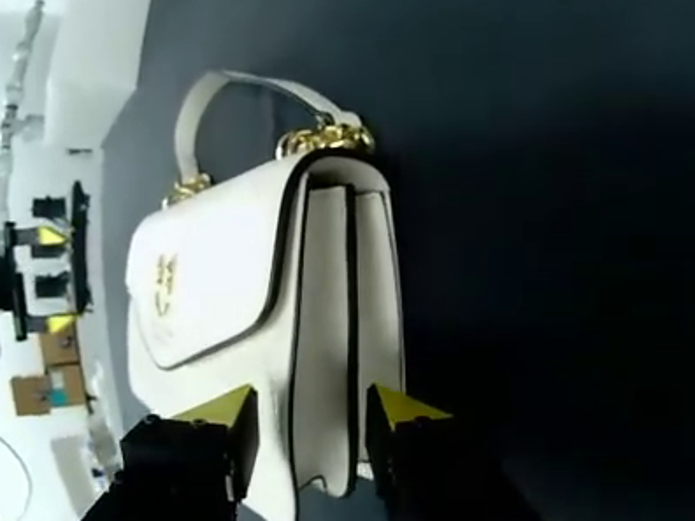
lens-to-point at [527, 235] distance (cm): 10.6
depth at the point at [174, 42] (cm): 32.9
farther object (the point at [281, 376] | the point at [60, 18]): point at [60, 18]
